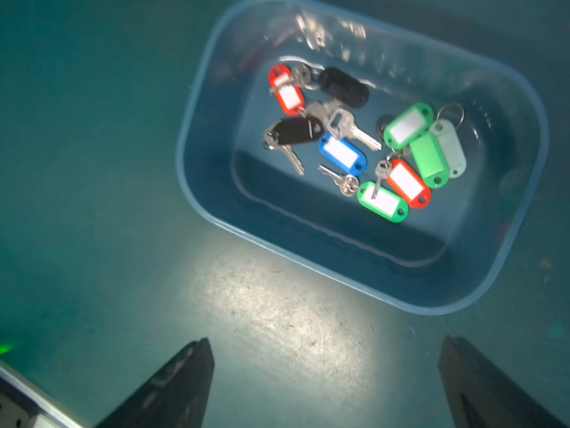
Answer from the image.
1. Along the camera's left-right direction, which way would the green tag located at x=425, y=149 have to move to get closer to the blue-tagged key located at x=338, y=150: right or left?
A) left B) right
A
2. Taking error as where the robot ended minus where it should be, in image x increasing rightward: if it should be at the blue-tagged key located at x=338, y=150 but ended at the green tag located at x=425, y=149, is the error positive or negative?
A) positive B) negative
A
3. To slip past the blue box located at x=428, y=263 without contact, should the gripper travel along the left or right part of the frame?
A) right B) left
B
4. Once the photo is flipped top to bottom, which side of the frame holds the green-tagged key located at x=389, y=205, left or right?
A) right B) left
A
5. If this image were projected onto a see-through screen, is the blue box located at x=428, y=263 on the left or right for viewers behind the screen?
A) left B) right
A
